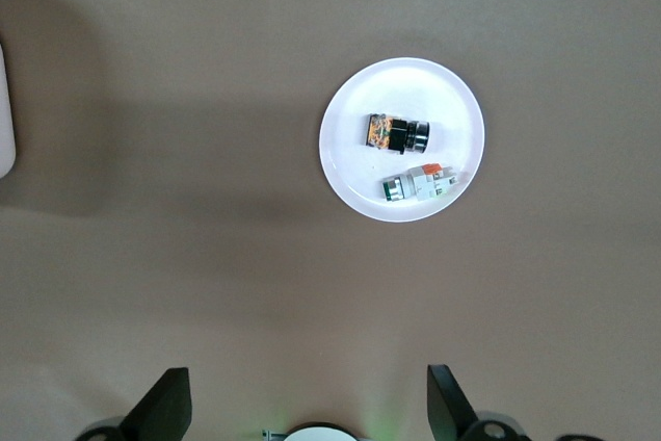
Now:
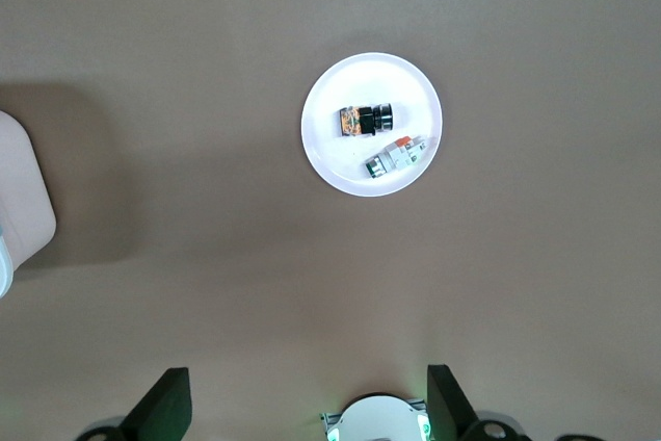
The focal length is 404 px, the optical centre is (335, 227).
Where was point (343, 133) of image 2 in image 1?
[367, 142]
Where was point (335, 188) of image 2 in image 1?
[341, 200]
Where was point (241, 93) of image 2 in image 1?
[263, 65]
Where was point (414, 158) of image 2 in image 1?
[439, 191]
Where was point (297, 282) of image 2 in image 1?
[273, 289]
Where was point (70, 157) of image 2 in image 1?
[48, 86]
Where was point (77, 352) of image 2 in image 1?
[11, 302]
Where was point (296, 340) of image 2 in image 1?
[257, 349]
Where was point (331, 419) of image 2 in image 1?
[273, 438]
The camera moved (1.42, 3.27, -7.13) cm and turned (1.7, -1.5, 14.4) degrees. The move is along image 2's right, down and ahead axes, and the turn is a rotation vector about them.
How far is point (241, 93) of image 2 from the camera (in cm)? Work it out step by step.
In image 1: (263, 65)
Lens distortion: small
Corrected for the turn = (263, 65) rotated by (-1.7, 1.5, -14.4) degrees = (239, 101)
Parallax in y = 101 - 93 = 8 px, too small to triangulate
Estimated depth ≈ 51.9 cm
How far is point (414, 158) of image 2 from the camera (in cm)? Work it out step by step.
In image 1: (439, 191)
Lens distortion: small
Corrected for the turn = (439, 191) rotated by (-1.7, 1.5, -14.4) degrees = (439, 177)
Parallax in x = 439 - 414 = 25 px
Pixels from centre = 439 - 335 = 104 px
Depth = (focal length · move right - pixels from centre · move ahead) / parallax = (404 · 1.42 - 104 · (-7.13)) / 25 = (573.68 - (-741.52)) / 25 = 1315.2 / 25 = 52.6 cm
